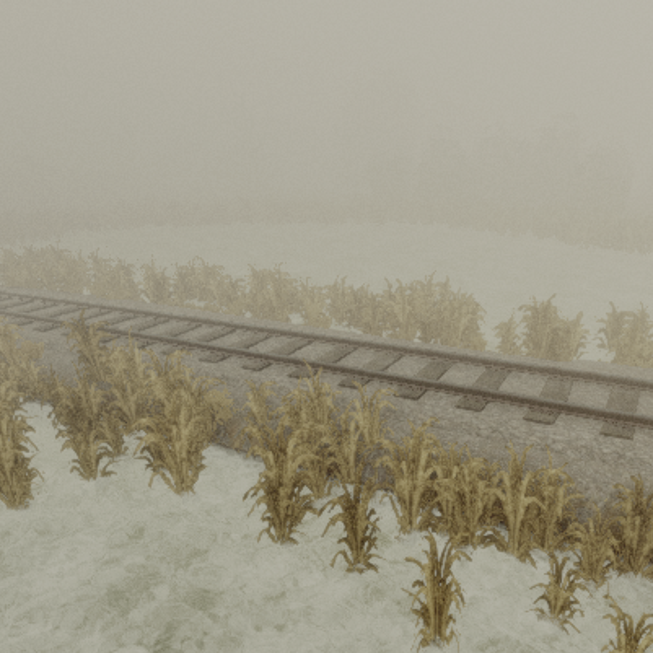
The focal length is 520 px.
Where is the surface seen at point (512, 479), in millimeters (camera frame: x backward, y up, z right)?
(-6078, -1905, 2321)

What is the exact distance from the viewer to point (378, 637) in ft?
19.0

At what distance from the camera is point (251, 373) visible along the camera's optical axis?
37.1 ft

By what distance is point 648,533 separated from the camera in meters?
5.19

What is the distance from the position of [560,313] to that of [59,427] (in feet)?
50.1

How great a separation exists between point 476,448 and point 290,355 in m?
5.47

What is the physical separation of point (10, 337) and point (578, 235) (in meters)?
25.4

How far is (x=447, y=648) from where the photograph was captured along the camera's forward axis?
16.8 feet

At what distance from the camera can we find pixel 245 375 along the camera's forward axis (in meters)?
11.3

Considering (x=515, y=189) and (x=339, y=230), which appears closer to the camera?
(x=339, y=230)

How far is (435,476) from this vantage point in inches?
300

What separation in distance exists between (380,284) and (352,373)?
14.1 metres

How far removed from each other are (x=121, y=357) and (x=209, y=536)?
425cm

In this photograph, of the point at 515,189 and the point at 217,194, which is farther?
the point at 217,194

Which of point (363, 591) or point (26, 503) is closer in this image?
point (363, 591)

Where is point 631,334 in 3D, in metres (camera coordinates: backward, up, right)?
(-10.66, -0.16, 6.73)

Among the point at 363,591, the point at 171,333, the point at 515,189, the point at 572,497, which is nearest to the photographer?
the point at 572,497

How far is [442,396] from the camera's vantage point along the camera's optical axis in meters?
9.41

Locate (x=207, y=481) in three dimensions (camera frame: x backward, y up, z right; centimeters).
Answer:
(-939, -276, -204)

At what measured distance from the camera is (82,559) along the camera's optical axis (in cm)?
776

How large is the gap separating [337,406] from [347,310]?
680cm

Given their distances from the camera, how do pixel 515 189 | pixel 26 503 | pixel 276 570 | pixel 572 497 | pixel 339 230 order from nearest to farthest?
pixel 572 497, pixel 276 570, pixel 26 503, pixel 339 230, pixel 515 189
